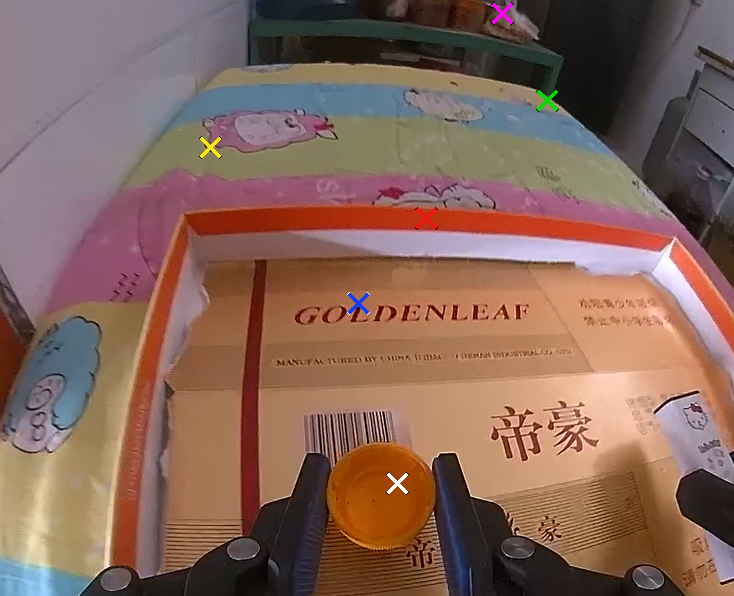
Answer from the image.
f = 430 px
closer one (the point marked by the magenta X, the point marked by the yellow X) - The point marked by the yellow X.
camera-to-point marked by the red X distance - 9in.
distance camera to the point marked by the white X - 4in.
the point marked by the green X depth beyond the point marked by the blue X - 15in.
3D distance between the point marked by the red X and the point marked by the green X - 20in.
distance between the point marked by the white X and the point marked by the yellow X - 12in.
